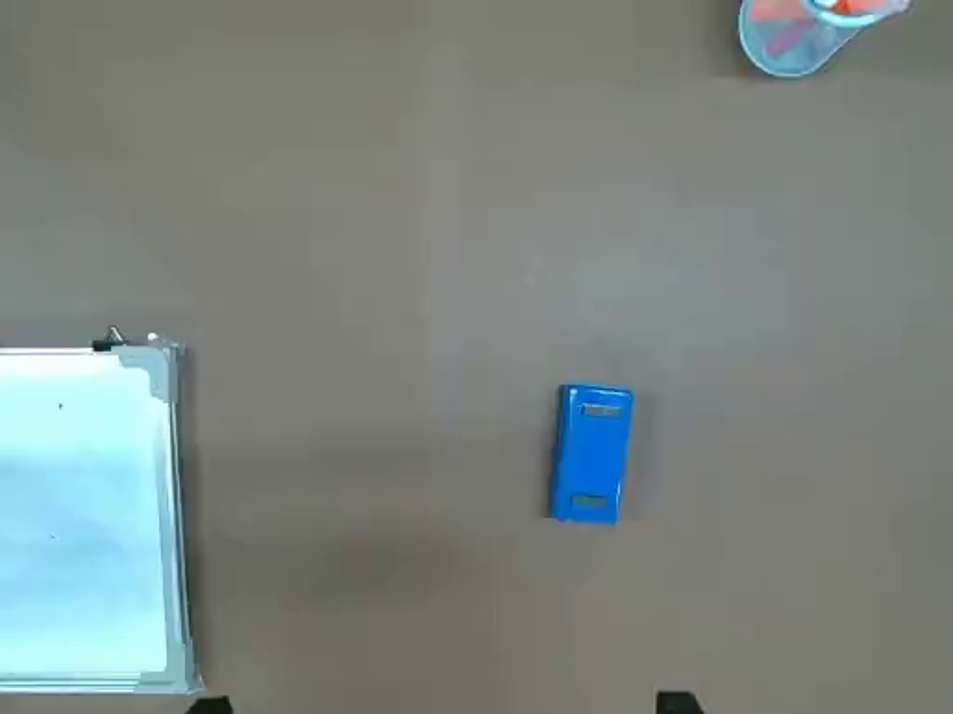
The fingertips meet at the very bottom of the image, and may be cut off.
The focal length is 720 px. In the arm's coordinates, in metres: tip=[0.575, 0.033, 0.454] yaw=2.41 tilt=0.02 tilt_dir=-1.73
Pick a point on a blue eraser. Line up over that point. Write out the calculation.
Blue eraser: at (593, 411)
Going straight down, the gripper lands at: (488, 458)
Error right in the picture ≈ 0.083 m
Error up in the picture ≈ 0.041 m
Picture right, in the arm's axes = (cos(yaw), sin(yaw)) = (cos(2.41), sin(2.41)) = (-0.744, 0.668)
Picture up, in the arm's axes = (-sin(yaw), cos(yaw)) = (-0.668, -0.744)
Move = error right × picture right + error up × picture up = 0.083 × (-0.744, 0.668) + 0.041 × (-0.668, -0.744) = (-0.089, 0.025) m
Target = tip + move = (0.575, 0.033) + (-0.089, 0.025) = (0.486, 0.058) m
Length of the move = √((-0.089)² + 0.025²) = 0.092 m
Lined up before moving (within 0.02 m)? 0.092 ≥ 0.02, so no
